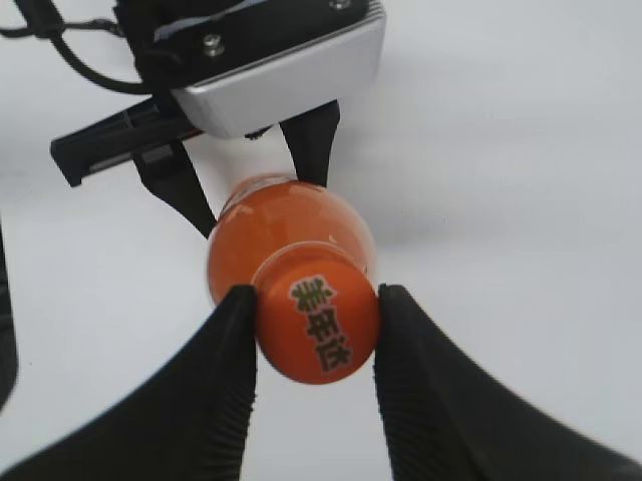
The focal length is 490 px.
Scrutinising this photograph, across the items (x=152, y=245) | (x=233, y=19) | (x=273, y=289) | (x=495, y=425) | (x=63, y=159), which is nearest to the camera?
(x=495, y=425)

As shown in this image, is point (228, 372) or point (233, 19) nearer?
point (228, 372)

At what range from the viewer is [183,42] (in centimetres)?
15.5

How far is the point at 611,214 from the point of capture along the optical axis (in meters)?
0.390

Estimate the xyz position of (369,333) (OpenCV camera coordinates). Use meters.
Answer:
(0.011, 0.026, 0.116)

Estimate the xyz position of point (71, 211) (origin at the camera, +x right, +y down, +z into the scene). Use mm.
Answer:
(-166, -7, 328)

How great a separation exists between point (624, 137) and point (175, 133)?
34.1 cm

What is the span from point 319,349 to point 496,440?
0.056 m

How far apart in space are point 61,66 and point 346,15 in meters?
0.236

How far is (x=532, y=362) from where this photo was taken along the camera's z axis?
1.292ft

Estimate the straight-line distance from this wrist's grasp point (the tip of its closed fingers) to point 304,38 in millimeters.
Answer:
92

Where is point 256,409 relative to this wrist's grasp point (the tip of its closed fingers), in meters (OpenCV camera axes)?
(-0.048, 0.112, 0.241)

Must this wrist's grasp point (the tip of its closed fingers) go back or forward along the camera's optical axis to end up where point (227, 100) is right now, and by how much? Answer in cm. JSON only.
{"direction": "forward", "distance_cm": 3.3}

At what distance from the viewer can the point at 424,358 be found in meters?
0.085

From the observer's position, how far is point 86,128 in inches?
9.28

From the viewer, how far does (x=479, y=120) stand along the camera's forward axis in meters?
0.366

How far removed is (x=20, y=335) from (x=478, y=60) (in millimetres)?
371

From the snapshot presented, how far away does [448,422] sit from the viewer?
67mm

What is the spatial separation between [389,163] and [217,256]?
0.711ft

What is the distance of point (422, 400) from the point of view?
7.6 cm

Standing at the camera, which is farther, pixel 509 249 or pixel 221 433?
pixel 509 249

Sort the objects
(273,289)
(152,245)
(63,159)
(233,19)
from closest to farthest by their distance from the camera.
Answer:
(273,289)
(233,19)
(63,159)
(152,245)

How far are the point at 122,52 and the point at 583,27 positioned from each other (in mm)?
330

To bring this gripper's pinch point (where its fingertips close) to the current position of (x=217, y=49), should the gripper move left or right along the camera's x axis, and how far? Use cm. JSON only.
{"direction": "left", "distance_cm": 3.2}

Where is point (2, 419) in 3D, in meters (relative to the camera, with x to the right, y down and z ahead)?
(-0.217, 0.133, 0.334)

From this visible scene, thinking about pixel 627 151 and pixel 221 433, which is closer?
pixel 221 433

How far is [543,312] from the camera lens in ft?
1.281
